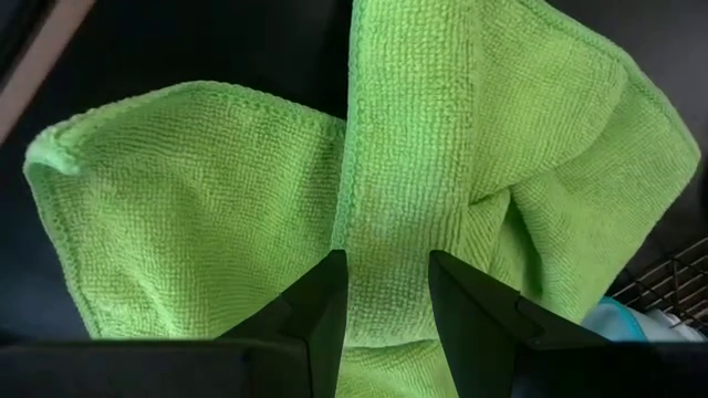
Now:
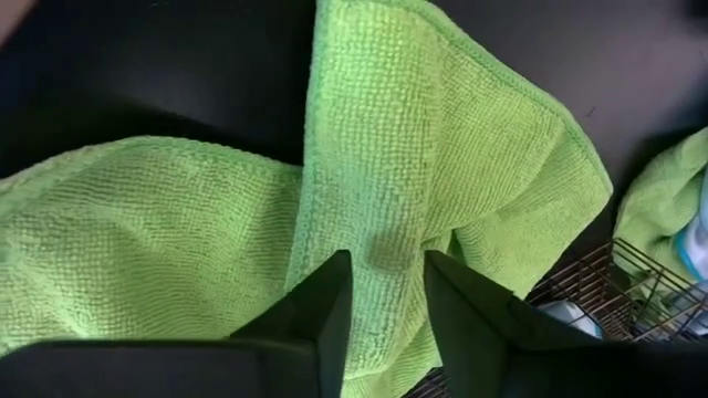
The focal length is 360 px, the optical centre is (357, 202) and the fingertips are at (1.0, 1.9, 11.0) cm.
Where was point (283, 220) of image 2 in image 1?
[332, 180]
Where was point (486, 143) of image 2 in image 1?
[538, 93]
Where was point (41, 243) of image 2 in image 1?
[117, 192]
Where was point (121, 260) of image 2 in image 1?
[182, 214]
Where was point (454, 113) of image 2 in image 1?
[500, 62]
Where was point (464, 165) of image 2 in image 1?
[516, 117]
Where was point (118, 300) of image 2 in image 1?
[179, 251]
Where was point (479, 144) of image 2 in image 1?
[531, 94]
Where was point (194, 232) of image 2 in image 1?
[248, 192]
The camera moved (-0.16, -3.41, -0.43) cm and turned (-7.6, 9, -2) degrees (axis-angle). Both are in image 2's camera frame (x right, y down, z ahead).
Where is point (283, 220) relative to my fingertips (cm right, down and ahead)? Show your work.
Same point in image 1: (332, 180)
Lens distortion: small
Corrected for the turn = (332, 180) rotated by (7.6, -9, 2) degrees = (275, 128)
Parallax in y = 128 − 220 = -92 px
Pixels from centre = 128 − 202 = -74 px
Depth = (focal length × move down − pixels from centre × move ahead) ÷ parallax = (360 × (-3.41) − (-74) × (-0.43)) ÷ (-92) = (-1227.6 − 31.82) ÷ (-92) = -1259.42 ÷ (-92) = 13.7 cm
Right of the camera = (x − centre x) × depth ÷ focal length = (283 − 357) × 13.7 ÷ 360 = -2.8 cm
Down from the camera = (y − centre y) × depth ÷ focal length = (220 − 202) × 13.7 ÷ 360 = 0.7 cm
From the fingertips = (right, down, depth) − fingertips = (-2.8, 0.7, 13.7) − (1.0, 1.9, 11.0) = (-3.8, -1.2, 2.7) cm
Would closing now pinch that exact spot? no
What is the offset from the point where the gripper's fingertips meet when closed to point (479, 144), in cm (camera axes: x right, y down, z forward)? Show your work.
Same point in image 1: (531, 94)
Lens distortion: small
Corrected for the turn = (531, 94) rotated by (7.6, -9, 2) degrees = (476, 53)
Parallax in y = 53 − 144 = -91 px
Pixels from centre = 53 − 202 = -149 px
Depth = (focal length × move down − pixels from centre × move ahead) ÷ parallax = (360 × (-3.41) − (-149) × (-0.43)) ÷ (-91) = (-1227.6 − 64.07) ÷ (-91) = -1291.67 ÷ (-91) = 14.2 cm
Right of the camera = (x − centre x) × depth ÷ focal length = (479 − 357) × 14.2 ÷ 360 = 4.8 cm
Down from the camera = (y − centre y) × depth ÷ focal length = (144 − 202) × 14.2 ÷ 360 = -2.3 cm
From the fingertips = (right, down, depth) − fingertips = (4.8, -2.3, 14.2) − (1.0, 1.9, 11.0) = (3.8, -4.2, 3.2) cm
Would closing now pinch that exact spot? no
